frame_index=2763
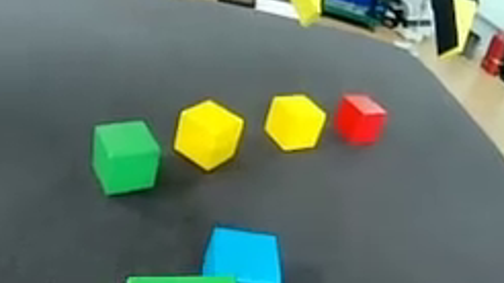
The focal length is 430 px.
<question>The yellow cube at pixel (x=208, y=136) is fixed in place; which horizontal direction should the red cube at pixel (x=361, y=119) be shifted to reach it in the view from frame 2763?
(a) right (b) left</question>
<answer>(b)</answer>
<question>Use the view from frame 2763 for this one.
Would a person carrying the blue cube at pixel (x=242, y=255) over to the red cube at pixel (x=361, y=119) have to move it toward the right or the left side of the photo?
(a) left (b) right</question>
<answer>(b)</answer>
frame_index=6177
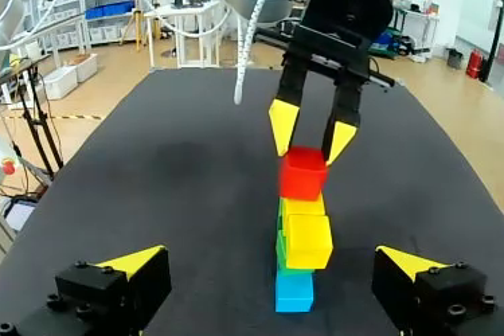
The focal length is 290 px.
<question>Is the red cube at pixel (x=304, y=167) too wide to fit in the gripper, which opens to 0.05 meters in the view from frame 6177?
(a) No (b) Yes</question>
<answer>(a)</answer>
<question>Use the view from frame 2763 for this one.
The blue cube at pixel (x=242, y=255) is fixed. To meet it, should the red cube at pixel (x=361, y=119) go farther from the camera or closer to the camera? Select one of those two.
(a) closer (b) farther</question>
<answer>(a)</answer>
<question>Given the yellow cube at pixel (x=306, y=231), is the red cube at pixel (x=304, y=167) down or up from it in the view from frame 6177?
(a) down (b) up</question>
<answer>(b)</answer>
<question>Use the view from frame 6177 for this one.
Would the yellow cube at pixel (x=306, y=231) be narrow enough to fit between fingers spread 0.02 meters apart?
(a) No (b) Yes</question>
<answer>(a)</answer>
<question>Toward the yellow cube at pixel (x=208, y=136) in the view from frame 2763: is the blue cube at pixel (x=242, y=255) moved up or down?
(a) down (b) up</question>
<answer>(b)</answer>
